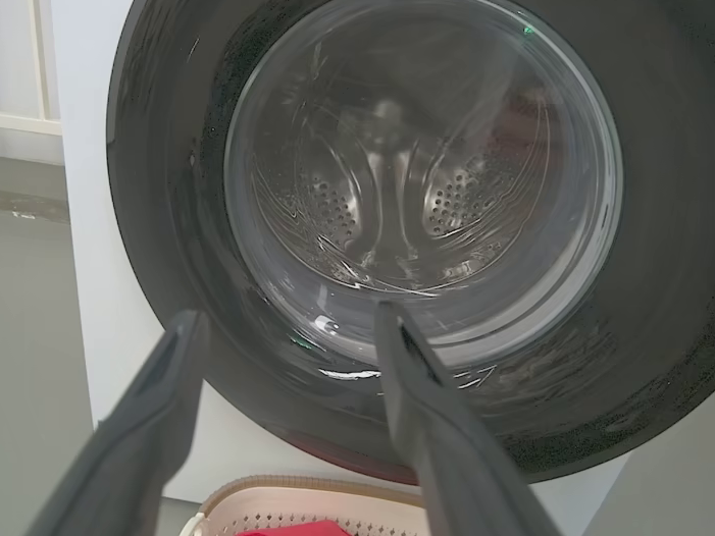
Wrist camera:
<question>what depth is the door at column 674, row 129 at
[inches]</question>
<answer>13.4 in</answer>
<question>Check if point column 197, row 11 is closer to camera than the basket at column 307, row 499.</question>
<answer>Yes</answer>
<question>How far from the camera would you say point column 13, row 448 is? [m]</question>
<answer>0.626 m</answer>
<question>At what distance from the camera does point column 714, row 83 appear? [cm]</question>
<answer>31.6 cm</answer>
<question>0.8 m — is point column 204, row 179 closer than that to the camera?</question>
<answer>Yes</answer>
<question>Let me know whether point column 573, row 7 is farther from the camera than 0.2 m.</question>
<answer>Yes</answer>
